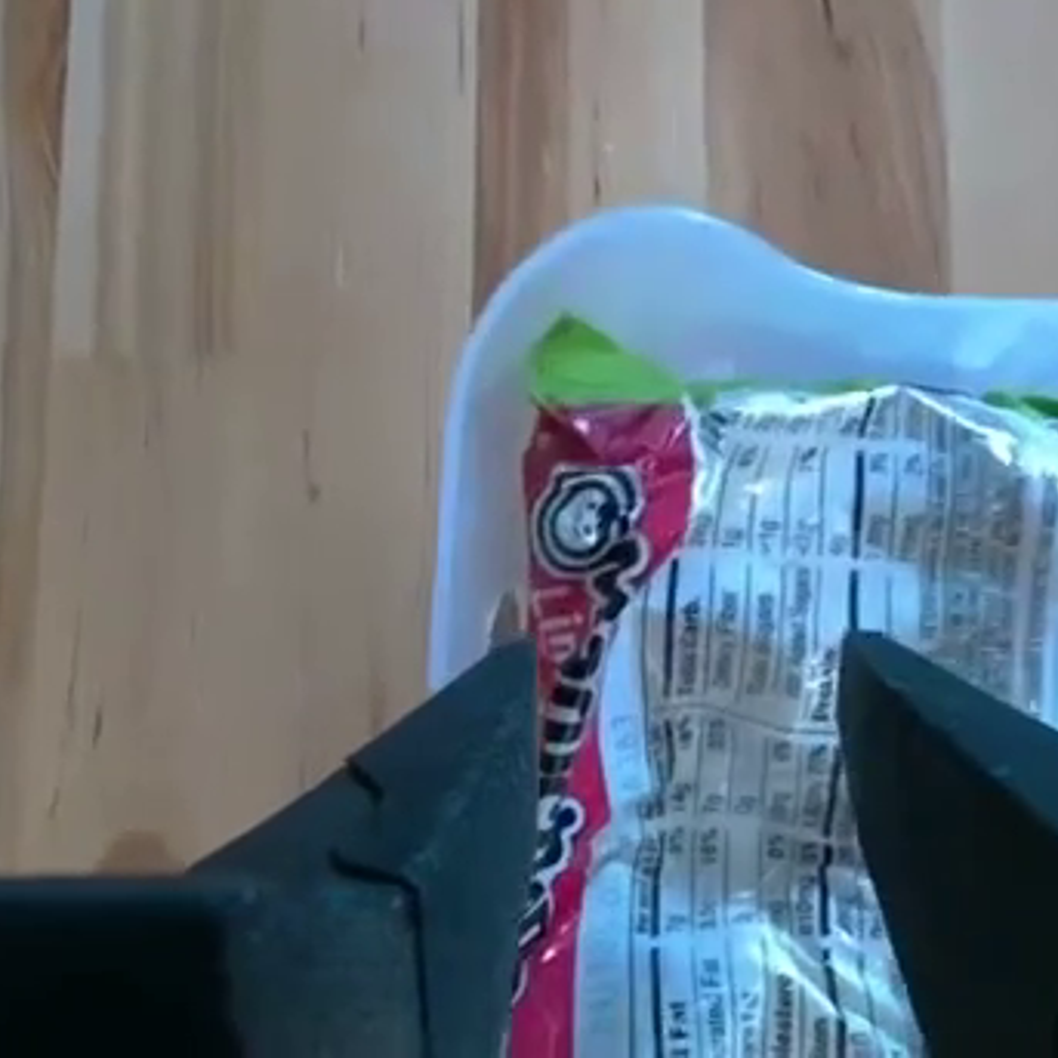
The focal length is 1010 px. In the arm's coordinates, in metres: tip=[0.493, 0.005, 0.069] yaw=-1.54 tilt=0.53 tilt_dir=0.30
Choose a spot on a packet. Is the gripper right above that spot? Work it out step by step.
Packet: pixel (760, 519)
Going straight down, the gripper lands at: (711, 669)
Error right in the image ≈ 0.007 m
Error up in the image ≈ 0.019 m
Image right, in the arm's axes = (cos(yaw), sin(yaw)) = (cos(-1.54), sin(-1.54)) = (0.031, -1.000)
Image up, in the arm's axes = (-sin(yaw), cos(yaw)) = (1.000, 0.031)
Move = error right × image right + error up × image up = 0.007 × (0.031, -1.000) + 0.019 × (1.000, 0.031) = (0.019, -0.006) m
Goal = tip + move = (0.493, 0.005) + (0.019, -0.006) = (0.512, -0.001) m
Length of the move = √(0.019² + (-0.006)²) = 0.01992 m
Lined up (within 0.02 m)? 0.01992 < 0.02, so yes
